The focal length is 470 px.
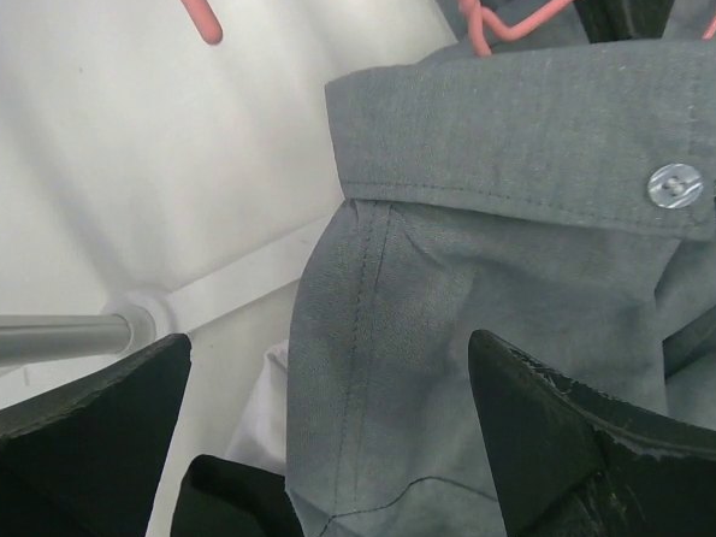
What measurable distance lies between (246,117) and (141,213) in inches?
4.06

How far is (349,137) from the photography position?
0.163m

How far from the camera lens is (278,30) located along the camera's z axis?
12.98 inches

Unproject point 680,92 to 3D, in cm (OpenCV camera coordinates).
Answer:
(8.2, -4.5, 11.8)

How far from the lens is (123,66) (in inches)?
13.49

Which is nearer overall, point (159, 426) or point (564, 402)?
point (564, 402)

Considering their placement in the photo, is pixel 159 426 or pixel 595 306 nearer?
pixel 159 426

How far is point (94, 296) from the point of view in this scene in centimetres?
33.8

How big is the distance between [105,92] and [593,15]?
331 millimetres

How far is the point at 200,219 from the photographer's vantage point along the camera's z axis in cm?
33.0

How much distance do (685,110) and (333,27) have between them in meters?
0.264

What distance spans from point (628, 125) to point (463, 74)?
0.158 feet

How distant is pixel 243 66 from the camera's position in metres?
0.332

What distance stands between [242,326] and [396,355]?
0.182 metres

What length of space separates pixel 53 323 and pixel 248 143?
0.169m

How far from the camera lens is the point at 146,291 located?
314 millimetres

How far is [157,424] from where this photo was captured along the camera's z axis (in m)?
0.121

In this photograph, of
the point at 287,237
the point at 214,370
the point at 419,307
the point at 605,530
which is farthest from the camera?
the point at 214,370

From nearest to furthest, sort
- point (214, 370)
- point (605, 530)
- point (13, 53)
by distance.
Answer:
1. point (605, 530)
2. point (214, 370)
3. point (13, 53)

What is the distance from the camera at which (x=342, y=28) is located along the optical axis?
0.324m

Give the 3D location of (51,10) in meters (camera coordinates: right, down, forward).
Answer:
(-0.235, -0.198, 0.352)

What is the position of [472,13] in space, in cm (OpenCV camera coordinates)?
(3.2, -7.2, 13.2)
